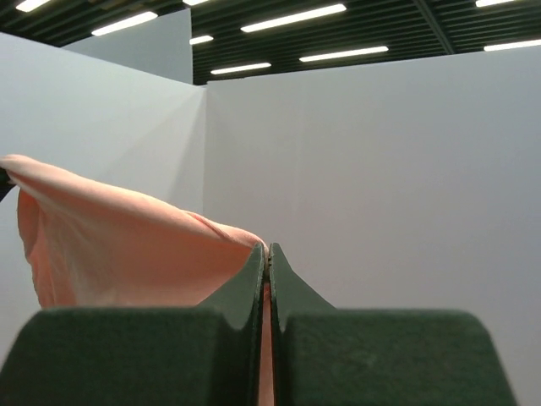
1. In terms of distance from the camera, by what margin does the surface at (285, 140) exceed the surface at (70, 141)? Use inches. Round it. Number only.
9
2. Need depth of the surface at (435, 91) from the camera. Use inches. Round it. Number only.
30
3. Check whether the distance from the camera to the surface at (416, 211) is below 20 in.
no
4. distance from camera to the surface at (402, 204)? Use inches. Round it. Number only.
32
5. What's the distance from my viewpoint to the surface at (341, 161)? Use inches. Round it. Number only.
36
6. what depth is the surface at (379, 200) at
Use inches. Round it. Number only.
33
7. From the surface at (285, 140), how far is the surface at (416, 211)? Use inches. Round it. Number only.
17
